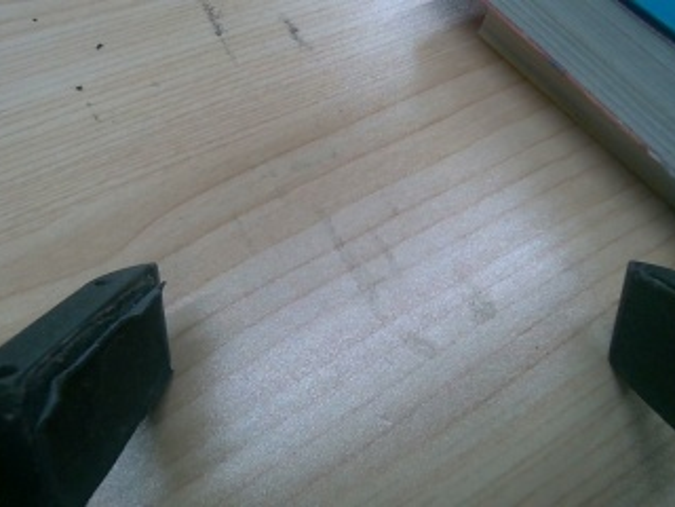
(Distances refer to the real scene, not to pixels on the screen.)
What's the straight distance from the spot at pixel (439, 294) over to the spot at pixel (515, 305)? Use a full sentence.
As the crow flies, the spot at pixel (439, 294) to the spot at pixel (515, 305) is 1.7 cm.

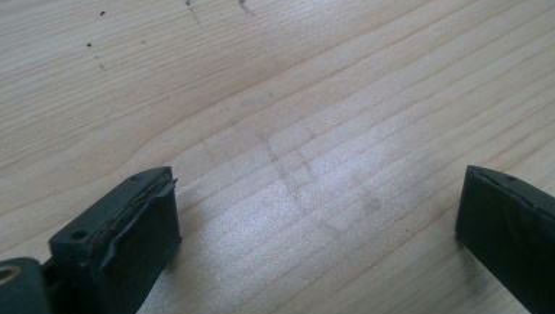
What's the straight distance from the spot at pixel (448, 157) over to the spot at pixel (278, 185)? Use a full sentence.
As the crow flies, the spot at pixel (448, 157) to the spot at pixel (278, 185) is 6.1 cm.

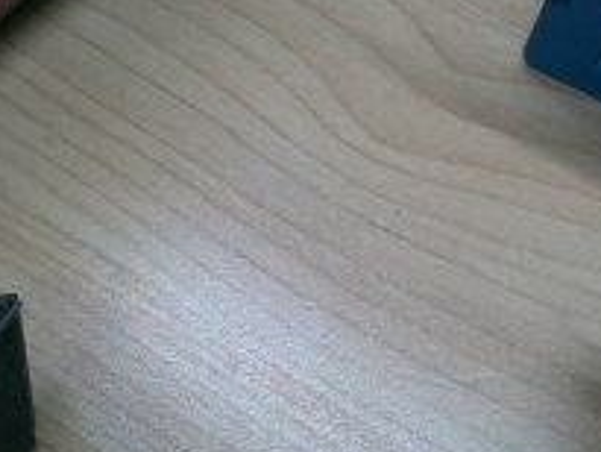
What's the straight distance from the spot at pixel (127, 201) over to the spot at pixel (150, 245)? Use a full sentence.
As the crow flies, the spot at pixel (127, 201) to the spot at pixel (150, 245) is 1.0 cm.

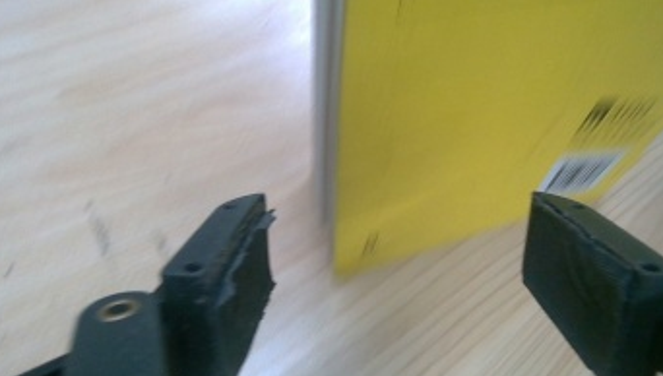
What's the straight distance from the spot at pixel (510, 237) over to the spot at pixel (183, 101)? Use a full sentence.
As the crow flies, the spot at pixel (510, 237) to the spot at pixel (183, 101) is 18.9 cm.

